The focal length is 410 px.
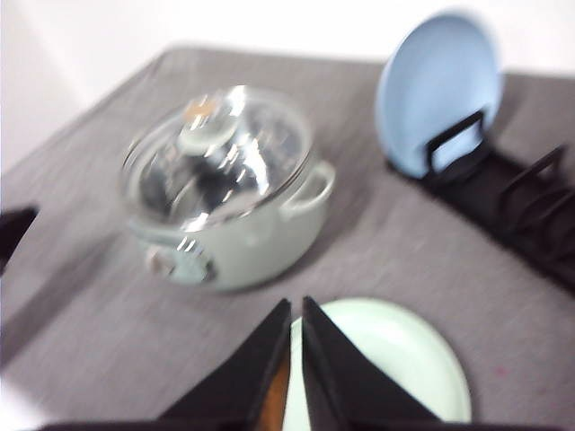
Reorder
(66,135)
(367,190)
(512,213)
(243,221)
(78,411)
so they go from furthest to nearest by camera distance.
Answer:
(66,135)
(367,190)
(512,213)
(78,411)
(243,221)

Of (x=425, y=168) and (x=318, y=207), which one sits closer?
(x=318, y=207)

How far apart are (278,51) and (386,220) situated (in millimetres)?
580

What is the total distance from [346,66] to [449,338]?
0.603 m

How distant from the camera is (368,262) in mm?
508

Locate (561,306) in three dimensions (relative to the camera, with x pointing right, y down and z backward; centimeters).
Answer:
(27.8, 9.7, -42.6)

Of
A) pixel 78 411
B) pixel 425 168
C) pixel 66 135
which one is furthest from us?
pixel 66 135

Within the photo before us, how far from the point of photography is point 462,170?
55.8 centimetres

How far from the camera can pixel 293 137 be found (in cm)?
52.1

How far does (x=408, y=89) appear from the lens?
531 mm

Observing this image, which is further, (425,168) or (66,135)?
(66,135)

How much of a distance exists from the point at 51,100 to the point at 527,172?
1.621 meters

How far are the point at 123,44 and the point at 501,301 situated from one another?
123.3cm

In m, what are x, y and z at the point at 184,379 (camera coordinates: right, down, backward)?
(-0.122, 0.182, -0.451)

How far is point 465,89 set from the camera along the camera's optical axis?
56.4 cm

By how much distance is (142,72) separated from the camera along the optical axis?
1.018 meters

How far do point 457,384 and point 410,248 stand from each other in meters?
0.177

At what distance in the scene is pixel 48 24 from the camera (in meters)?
1.354

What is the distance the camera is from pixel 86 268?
598 millimetres

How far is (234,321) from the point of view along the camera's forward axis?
48.8cm

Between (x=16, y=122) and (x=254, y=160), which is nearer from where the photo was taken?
(x=254, y=160)

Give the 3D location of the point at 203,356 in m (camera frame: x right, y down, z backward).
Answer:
(-0.105, 0.162, -0.466)

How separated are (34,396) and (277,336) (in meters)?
0.521
